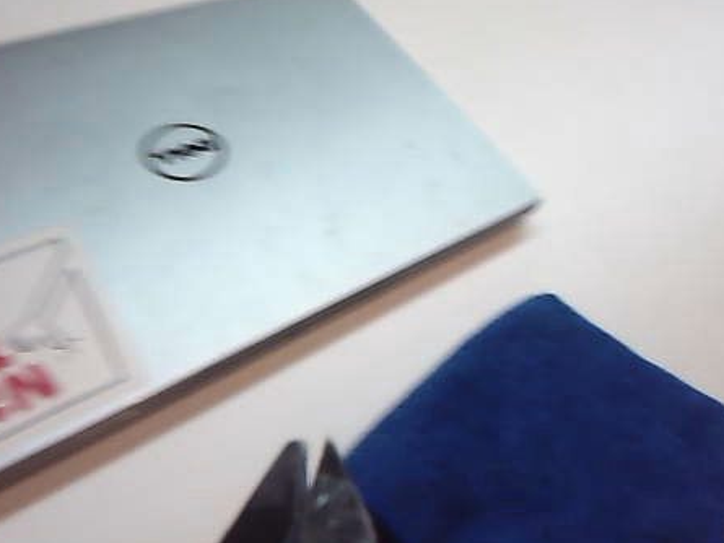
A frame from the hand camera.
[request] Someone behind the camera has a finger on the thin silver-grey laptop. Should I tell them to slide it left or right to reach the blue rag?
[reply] right
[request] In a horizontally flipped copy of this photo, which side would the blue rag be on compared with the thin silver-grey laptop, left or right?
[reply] left
